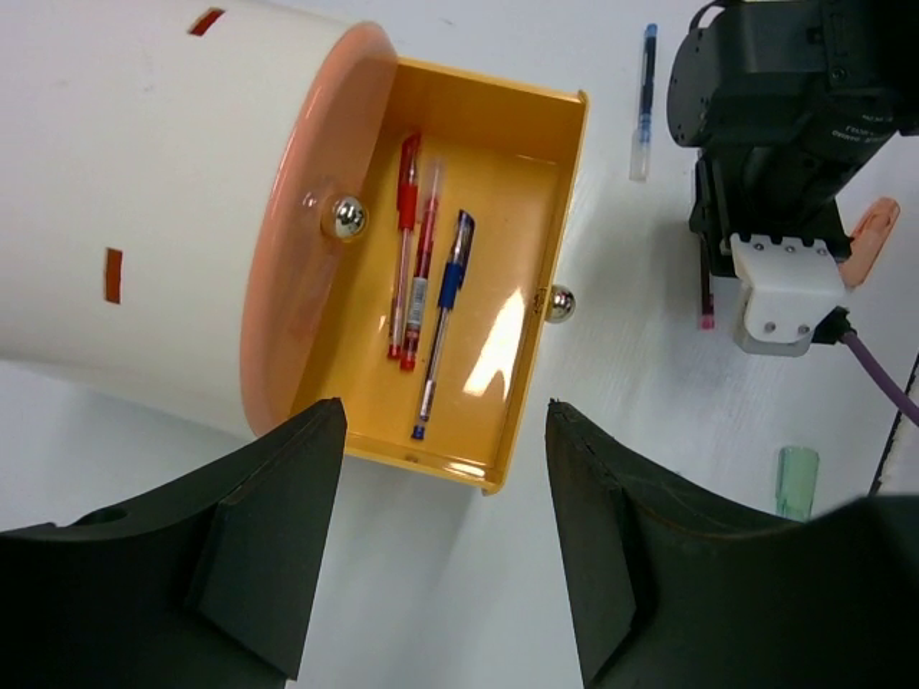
- remaining stroke from the gripper tips to the orange-yellow drawer seen at (506, 137) (m): 0.248
- the orange-yellow drawer seen at (506, 137) horizontal side vs hand: right
